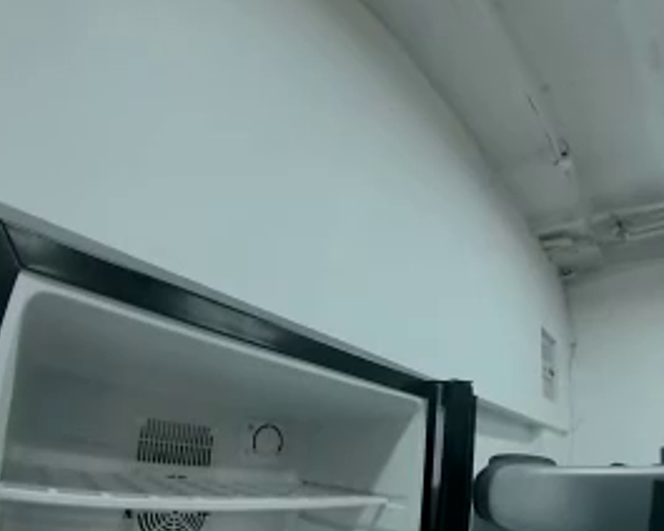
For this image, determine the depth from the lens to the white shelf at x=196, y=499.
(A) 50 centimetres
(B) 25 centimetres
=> B
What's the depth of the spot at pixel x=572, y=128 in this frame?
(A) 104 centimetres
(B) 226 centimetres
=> B
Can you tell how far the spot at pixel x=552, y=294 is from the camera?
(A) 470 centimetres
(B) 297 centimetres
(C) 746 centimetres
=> B
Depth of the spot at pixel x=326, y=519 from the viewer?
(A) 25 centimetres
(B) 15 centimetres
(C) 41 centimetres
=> C
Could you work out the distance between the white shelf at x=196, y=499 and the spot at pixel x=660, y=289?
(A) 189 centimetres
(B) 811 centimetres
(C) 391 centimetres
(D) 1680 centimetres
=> C
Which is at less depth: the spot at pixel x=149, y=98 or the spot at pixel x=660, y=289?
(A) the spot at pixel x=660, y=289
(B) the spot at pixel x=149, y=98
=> B
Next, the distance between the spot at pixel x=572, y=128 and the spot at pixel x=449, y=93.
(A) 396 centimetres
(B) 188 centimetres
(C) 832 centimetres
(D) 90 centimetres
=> D
